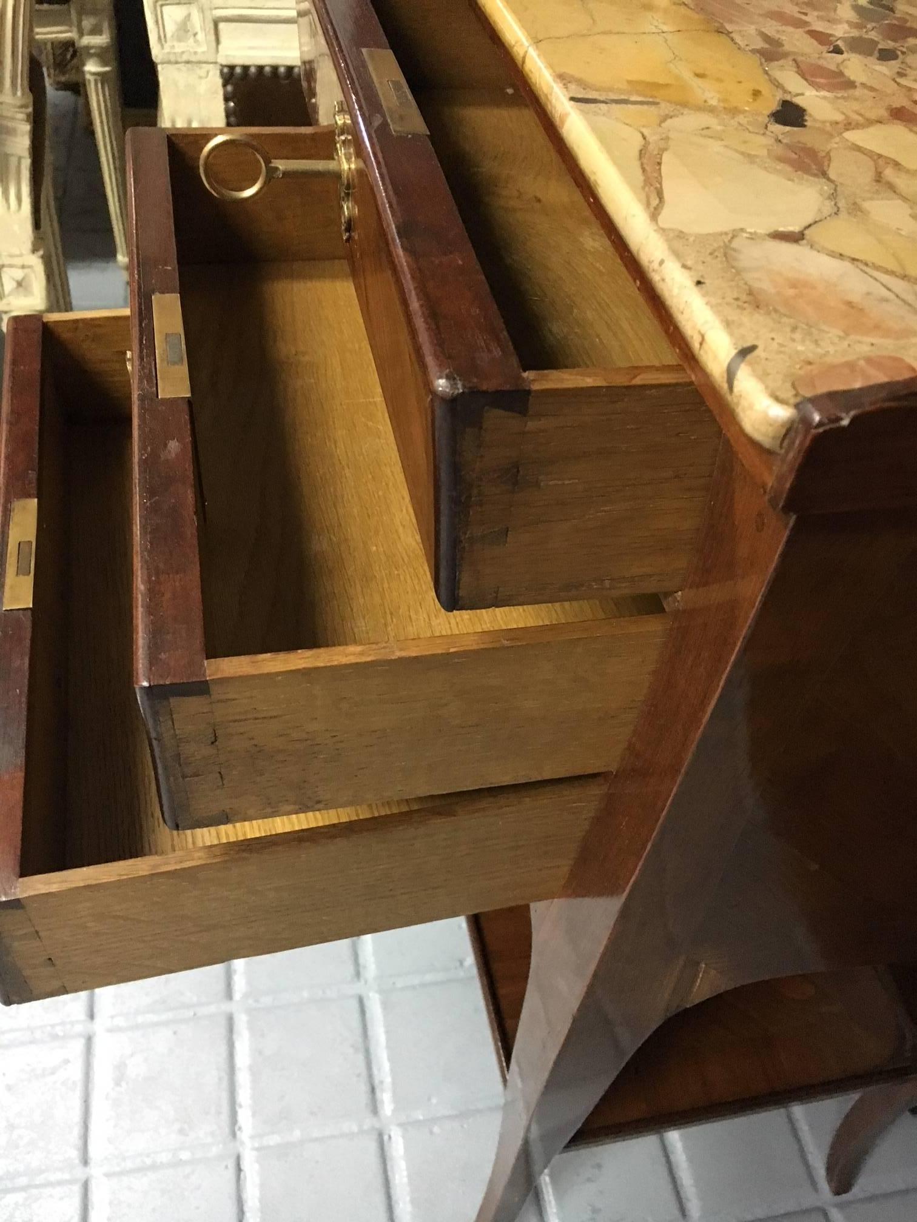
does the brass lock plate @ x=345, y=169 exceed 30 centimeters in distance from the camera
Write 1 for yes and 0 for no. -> 1
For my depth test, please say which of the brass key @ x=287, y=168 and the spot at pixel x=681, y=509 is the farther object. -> Looking at the brass key @ x=287, y=168 and the spot at pixel x=681, y=509, the one further back is the brass key @ x=287, y=168.
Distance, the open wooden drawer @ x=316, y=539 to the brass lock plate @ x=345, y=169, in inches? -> The open wooden drawer @ x=316, y=539 and the brass lock plate @ x=345, y=169 sit about 6.0 inches from each other.
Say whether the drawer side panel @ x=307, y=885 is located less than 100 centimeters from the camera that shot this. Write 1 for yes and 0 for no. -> 1
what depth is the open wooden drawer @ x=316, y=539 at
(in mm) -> Measured from the camera, the open wooden drawer @ x=316, y=539 is 633 millimeters away.
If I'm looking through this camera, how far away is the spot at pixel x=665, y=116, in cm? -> Measured from the camera, the spot at pixel x=665, y=116 is 47.0 centimeters away.
